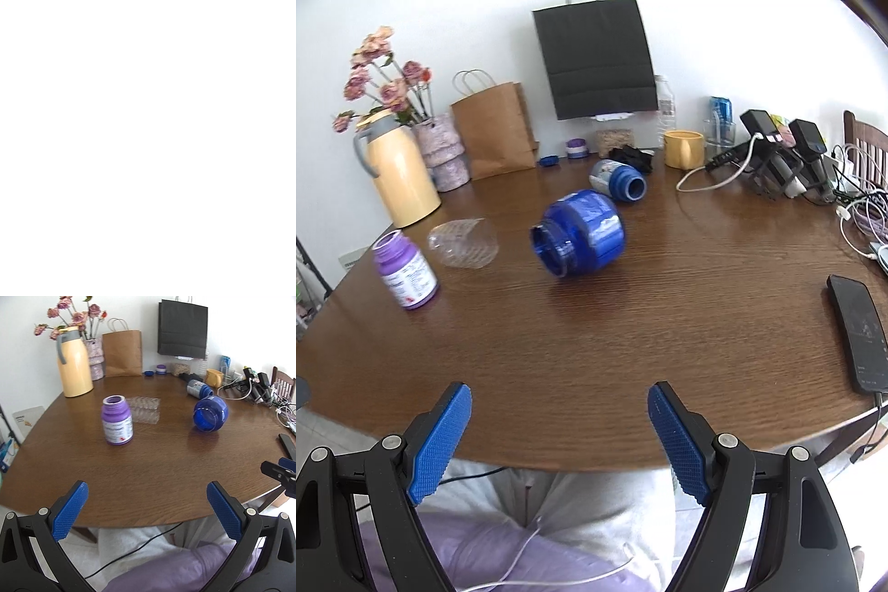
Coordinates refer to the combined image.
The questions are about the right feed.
required jaw opening for the big blue jar at column 581, row 238 (centimetres) ... 10.0
point-to-point distance the yellow thermos at column 399, row 174–the smaller blue bottle at column 617, row 179 (centimetres) ... 49.9
more distant of the yellow thermos at column 399, row 174 / the smaller blue bottle at column 617, row 179 ... yellow thermos
nearer of the upright purple bottle at column 407, row 275 and the brown table at column 609, row 347 ... brown table
